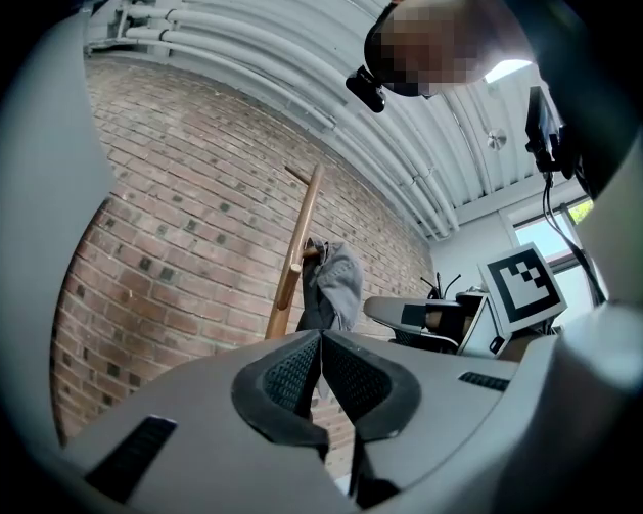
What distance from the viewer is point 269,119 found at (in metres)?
0.769

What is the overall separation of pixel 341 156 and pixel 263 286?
121.1cm

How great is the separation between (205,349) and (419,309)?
1.762ft

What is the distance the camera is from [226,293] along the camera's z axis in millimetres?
436

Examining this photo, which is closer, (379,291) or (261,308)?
(261,308)

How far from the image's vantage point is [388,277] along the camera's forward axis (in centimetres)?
104.8

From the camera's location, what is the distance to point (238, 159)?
0.574 metres

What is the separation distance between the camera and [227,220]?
0.495 m

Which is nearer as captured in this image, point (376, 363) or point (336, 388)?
point (376, 363)

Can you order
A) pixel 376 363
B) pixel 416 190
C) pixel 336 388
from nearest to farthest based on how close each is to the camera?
1. pixel 376 363
2. pixel 336 388
3. pixel 416 190

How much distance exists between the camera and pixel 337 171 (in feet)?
3.406

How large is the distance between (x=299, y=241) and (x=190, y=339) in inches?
17.02

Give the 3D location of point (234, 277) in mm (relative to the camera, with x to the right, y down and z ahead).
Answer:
(-286, 68, 465)

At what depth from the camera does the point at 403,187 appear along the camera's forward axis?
53.98 inches

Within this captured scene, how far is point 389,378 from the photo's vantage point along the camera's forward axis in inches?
1.99

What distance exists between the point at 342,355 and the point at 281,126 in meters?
1.212

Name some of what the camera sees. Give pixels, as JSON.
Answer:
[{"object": "bright window", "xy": [557, 239]}]

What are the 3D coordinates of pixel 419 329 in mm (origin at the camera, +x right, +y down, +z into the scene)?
(91, 68, 122)
